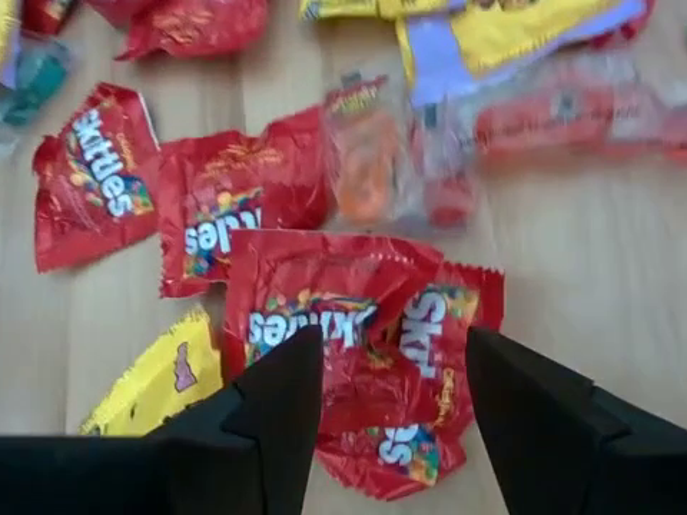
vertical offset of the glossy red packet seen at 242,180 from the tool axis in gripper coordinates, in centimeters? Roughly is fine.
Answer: The gripper should go 2 cm up.
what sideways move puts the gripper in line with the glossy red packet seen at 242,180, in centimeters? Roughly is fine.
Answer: Around 5 cm to the left.
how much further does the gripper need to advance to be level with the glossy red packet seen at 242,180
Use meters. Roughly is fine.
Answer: Approx. 0.08 m.
